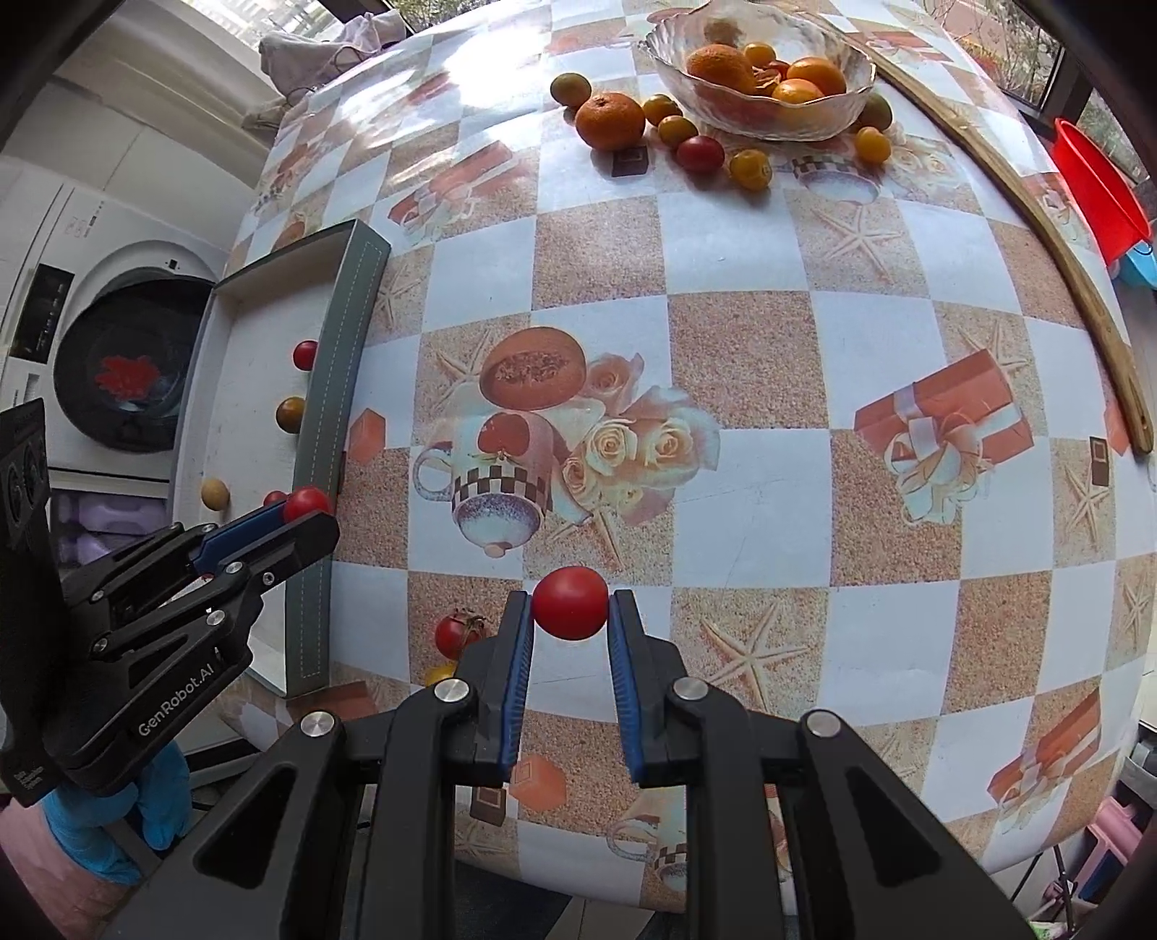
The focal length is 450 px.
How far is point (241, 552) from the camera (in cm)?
13.1
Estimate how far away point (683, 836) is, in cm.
15.4
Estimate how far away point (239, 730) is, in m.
0.27
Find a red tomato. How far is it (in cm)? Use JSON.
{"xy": [568, 605], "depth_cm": 11.8}
